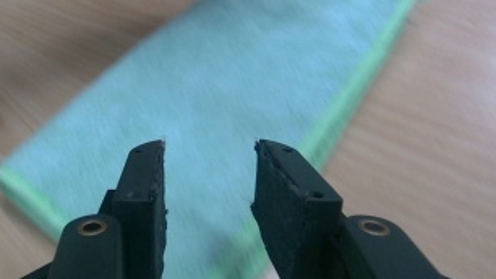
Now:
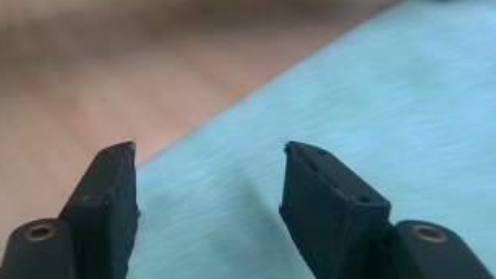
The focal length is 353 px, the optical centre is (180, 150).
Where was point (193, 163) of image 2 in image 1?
[91, 149]
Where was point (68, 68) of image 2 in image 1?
out of view
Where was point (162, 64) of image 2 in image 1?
[69, 83]
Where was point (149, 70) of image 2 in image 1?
[58, 90]
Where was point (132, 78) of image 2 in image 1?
[44, 98]
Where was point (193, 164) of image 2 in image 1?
[91, 150]
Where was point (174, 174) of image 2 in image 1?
[77, 159]
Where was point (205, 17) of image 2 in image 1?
[102, 45]
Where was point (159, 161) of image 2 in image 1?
[66, 152]
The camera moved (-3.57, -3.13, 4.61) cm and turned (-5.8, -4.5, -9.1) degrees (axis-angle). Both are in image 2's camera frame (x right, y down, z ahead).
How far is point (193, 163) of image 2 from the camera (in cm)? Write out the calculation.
Match in image 1: (91, 149)
Lens distortion: small
Without the rotation = (91, 149) rotated by (5.8, 4.5, 9.1) degrees = (123, 102)
Disparity in x = 123 - 193 = -70 px
Pixels from centre = 123 - 180 = -57 px
Depth = (focal length * move right - pixels from centre * move ahead) / disparity = (353 * (-3.57) - (-57) * 4.61) / (-70) = (-1260.21 - (-262.77)) / (-70) = -997.44 / (-70) = 14.2 cm
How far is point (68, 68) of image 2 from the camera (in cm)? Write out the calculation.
Match in image 1: out of view, so can't triangulate
Estimated depth: about 18.4 cm
